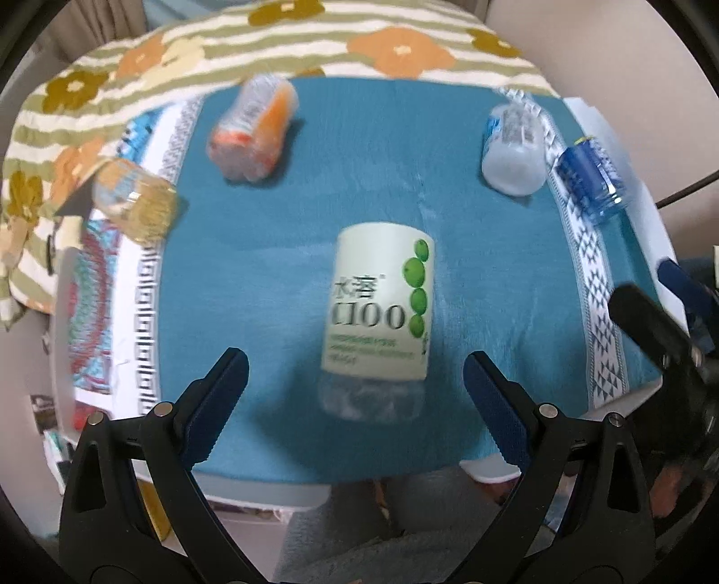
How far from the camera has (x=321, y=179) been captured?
8.83 inches

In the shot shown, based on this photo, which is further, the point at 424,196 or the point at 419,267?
the point at 424,196

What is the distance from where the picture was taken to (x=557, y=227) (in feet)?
0.75

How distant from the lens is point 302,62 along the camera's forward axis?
51.7 cm

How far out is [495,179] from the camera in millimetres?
216

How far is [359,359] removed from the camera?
0.439ft

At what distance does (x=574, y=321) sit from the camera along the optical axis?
0.669ft

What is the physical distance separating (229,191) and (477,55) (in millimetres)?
810

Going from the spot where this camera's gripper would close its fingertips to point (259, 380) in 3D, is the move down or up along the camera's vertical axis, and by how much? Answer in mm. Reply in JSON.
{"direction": "down", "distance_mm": 41}

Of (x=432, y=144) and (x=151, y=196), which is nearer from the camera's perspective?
(x=151, y=196)

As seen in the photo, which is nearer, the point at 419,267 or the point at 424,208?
the point at 419,267

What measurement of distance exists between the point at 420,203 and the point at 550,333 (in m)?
0.17

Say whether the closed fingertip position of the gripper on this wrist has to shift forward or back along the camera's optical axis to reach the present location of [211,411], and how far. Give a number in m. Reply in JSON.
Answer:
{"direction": "back", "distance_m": 0.058}

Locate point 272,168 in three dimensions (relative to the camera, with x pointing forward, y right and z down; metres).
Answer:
(0.225, -0.076, -0.095)

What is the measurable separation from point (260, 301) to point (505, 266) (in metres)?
0.20

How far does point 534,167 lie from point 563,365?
178 mm

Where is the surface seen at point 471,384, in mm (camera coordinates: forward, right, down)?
(105, 48, 46)

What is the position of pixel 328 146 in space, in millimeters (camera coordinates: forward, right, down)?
(234, -27, -119)

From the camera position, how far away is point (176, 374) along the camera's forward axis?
0.580 ft

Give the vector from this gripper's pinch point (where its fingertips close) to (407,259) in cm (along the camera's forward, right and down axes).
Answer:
(1.6, 2.6, -4.3)

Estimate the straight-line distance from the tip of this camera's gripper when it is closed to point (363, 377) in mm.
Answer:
17

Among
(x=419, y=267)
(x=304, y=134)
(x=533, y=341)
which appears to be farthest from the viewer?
(x=304, y=134)

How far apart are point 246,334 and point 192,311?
5.1 cm

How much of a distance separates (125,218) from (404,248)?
0.21 metres

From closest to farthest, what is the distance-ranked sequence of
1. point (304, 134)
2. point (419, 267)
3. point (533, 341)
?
point (419, 267) → point (533, 341) → point (304, 134)

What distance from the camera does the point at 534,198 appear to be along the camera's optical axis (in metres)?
0.23

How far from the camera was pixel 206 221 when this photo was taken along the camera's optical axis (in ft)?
0.69
